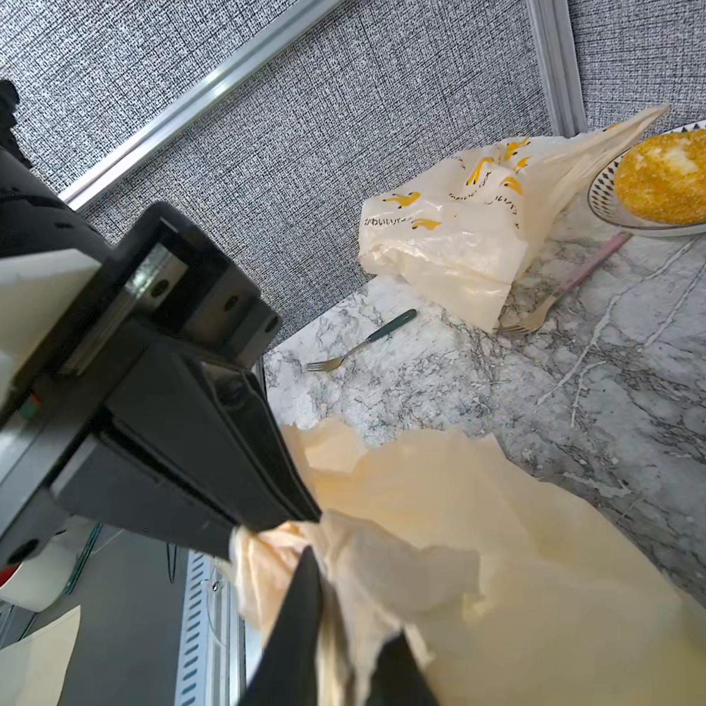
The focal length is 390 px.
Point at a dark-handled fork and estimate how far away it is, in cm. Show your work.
Location: (406, 317)
Edges: (312, 371), (416, 315)
Span in pixels = sqrt((416 - 312)**2 + (371 - 315)**2) = 118 px
Actual span ~ 19.2 cm
Distance from the camera = focal length * actual span / span in pixels = 390 * 19.2 / 118 = 63.5 cm
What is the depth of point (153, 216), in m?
0.109
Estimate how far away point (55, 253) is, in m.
0.094
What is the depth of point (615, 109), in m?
0.678
